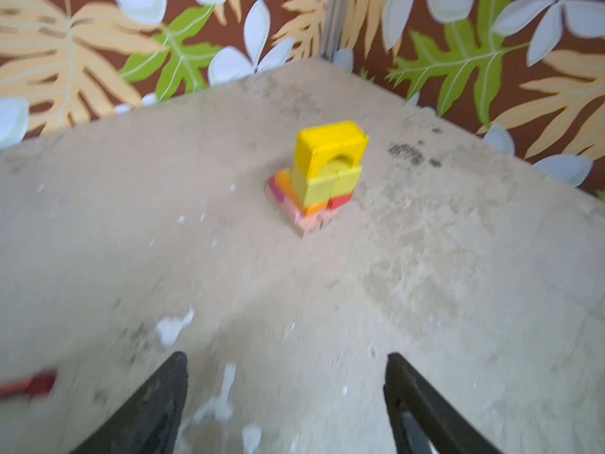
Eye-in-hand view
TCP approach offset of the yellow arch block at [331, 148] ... 6.0 inches
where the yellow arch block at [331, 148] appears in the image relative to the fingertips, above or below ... above
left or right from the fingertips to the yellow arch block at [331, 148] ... right
